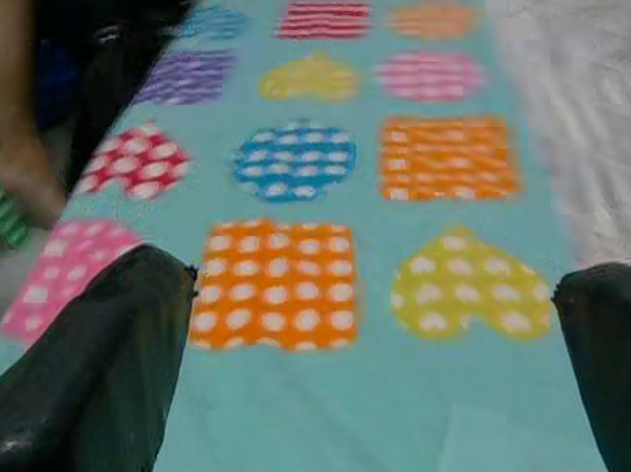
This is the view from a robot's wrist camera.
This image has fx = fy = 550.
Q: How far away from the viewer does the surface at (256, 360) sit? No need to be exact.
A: 41 cm
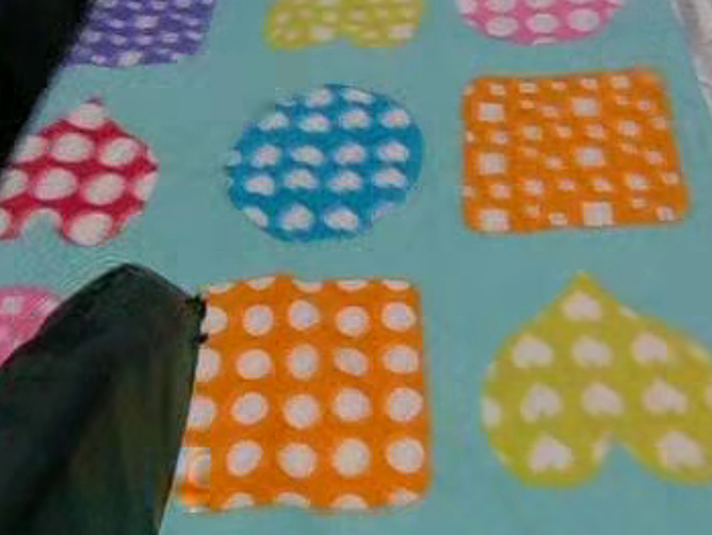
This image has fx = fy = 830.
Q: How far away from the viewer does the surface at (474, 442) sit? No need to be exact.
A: 41 cm
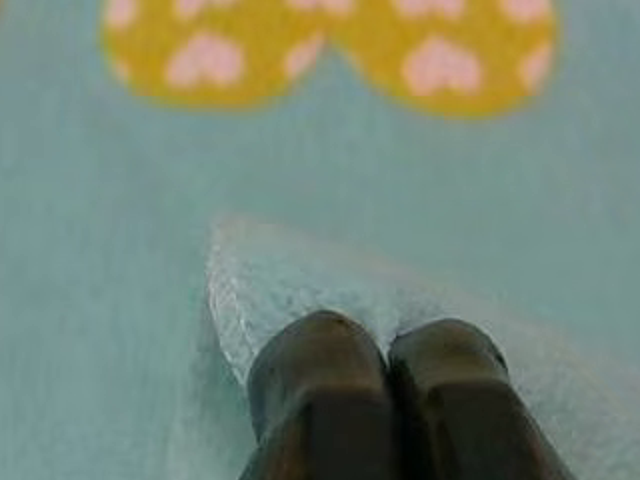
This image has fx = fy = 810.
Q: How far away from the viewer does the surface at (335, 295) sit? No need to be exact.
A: 17 cm
